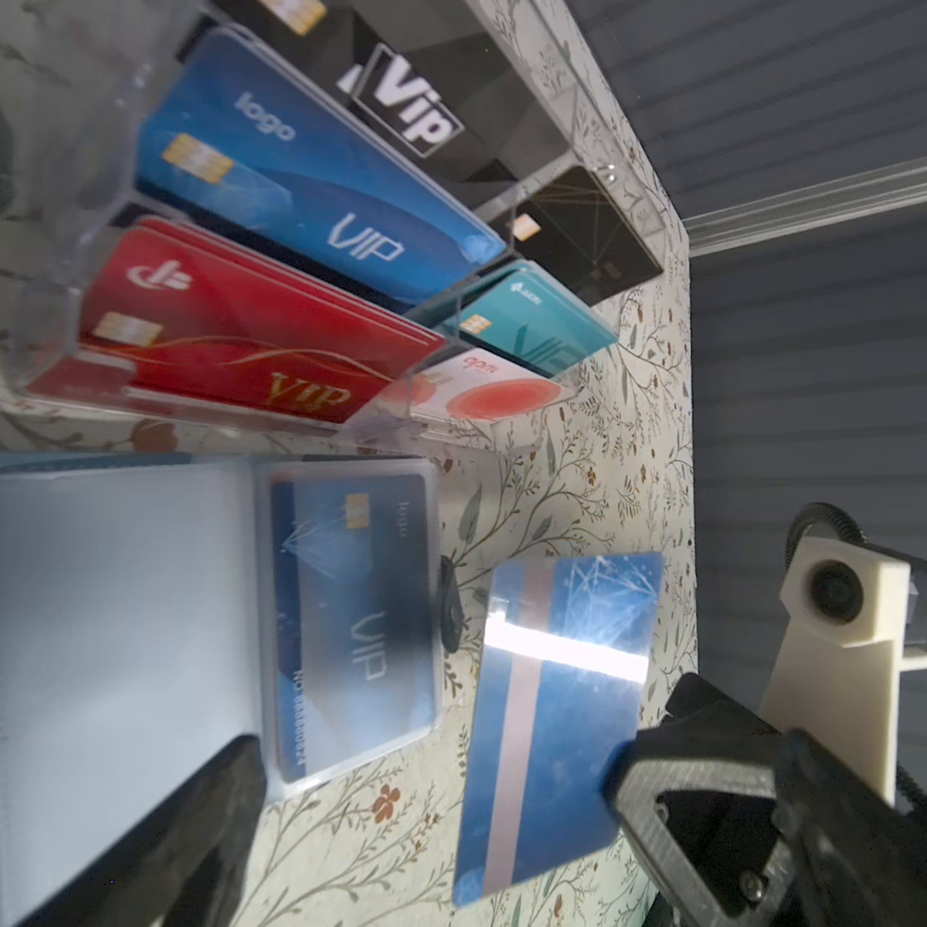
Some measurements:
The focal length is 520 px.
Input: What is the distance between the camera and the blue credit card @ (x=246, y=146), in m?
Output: About 0.108 metres.
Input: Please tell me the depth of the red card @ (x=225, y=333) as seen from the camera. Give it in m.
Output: About 0.128 metres from the camera.
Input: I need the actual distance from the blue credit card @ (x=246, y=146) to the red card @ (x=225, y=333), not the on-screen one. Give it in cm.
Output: roughly 4.1 centimetres
